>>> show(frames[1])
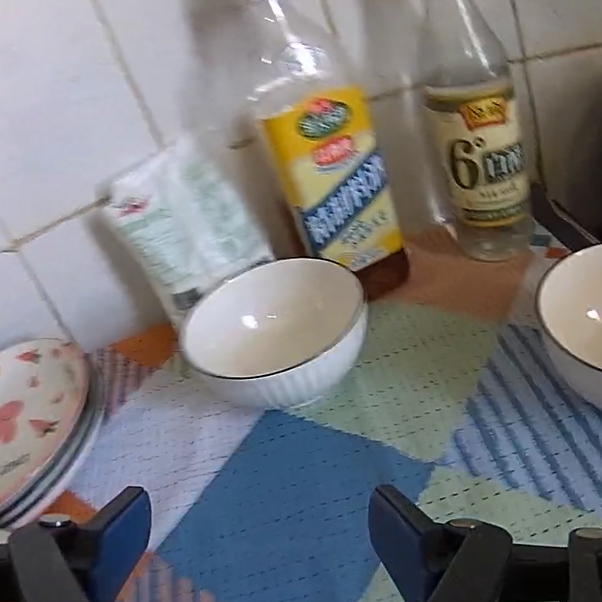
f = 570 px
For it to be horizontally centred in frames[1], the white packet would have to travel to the right.
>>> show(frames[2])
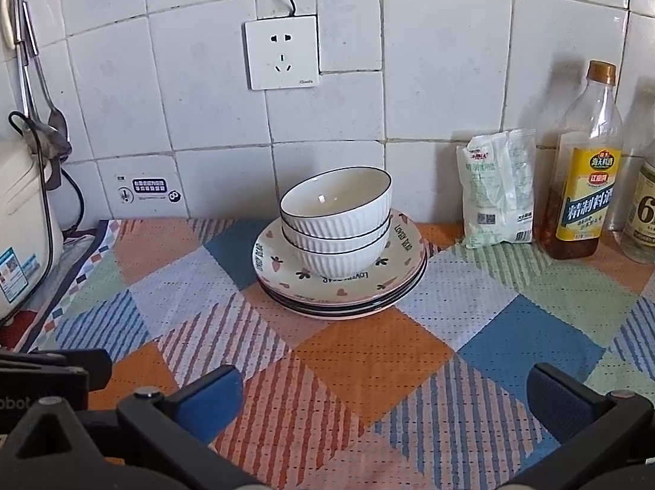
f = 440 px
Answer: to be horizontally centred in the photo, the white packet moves left.
